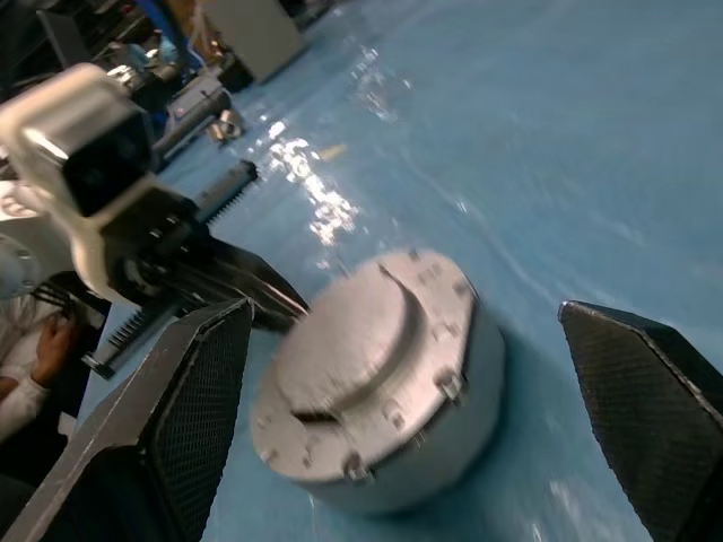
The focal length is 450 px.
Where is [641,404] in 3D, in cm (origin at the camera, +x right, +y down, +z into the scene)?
(4.7, 2.2, 7.3)

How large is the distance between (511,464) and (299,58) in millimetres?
731

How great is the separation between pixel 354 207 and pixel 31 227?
18.7cm

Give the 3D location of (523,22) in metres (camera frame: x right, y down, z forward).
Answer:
(0.130, -0.196, 0.345)

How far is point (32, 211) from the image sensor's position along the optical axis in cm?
23.9

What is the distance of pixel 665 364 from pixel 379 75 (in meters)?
0.440

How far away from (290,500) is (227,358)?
0.116m

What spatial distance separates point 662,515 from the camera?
0.217 feet

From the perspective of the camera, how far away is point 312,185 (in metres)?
0.367

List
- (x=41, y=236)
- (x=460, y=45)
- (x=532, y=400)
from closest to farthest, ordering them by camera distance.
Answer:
(x=532, y=400) < (x=41, y=236) < (x=460, y=45)

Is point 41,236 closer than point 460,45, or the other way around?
point 41,236

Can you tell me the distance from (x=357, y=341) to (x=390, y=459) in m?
0.039

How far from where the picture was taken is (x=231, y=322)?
88 millimetres

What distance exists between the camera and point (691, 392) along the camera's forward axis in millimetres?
62

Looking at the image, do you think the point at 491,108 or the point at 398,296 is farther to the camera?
the point at 491,108

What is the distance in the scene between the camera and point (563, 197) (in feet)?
0.663

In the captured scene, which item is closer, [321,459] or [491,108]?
[321,459]

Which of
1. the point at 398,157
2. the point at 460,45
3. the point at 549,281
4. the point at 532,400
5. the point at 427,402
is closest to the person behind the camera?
the point at 427,402

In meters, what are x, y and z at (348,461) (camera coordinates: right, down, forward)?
(-0.002, 0.053, 0.126)

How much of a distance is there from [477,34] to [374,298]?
322mm

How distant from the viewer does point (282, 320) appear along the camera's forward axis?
0.180 metres

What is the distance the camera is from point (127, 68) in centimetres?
17.2

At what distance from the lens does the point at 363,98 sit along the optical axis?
431 millimetres
